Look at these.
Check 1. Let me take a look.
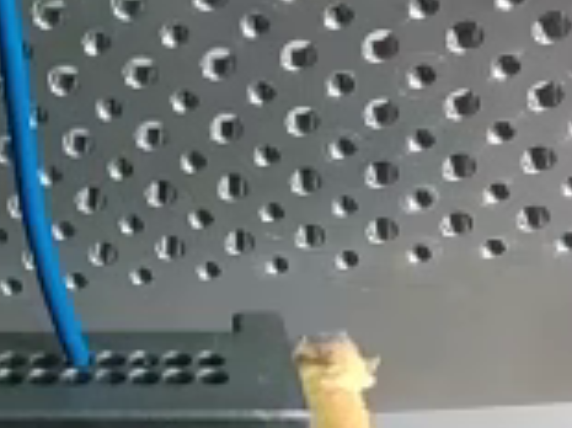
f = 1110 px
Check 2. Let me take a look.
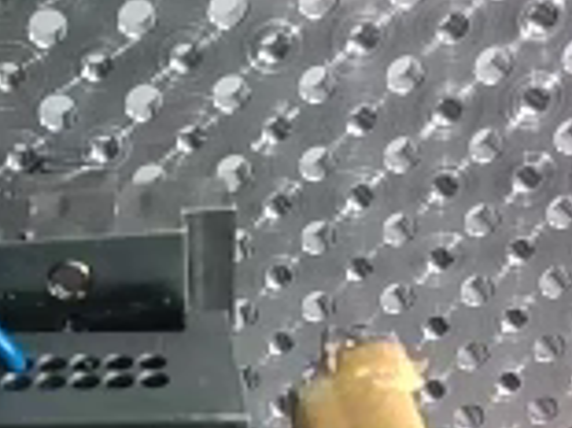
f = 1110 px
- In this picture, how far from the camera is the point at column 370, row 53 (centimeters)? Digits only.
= 26.1
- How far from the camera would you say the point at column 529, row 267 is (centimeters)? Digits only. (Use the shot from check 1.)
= 33.6
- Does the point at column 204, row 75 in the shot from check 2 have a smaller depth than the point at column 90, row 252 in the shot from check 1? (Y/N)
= Y
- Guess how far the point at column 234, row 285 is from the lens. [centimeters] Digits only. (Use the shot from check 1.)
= 33.3
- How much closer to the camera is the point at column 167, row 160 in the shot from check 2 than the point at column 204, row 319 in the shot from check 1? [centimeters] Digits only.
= 7.9
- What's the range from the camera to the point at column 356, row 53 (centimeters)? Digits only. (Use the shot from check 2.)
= 26.0
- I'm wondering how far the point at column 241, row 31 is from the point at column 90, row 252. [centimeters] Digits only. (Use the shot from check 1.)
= 8.5
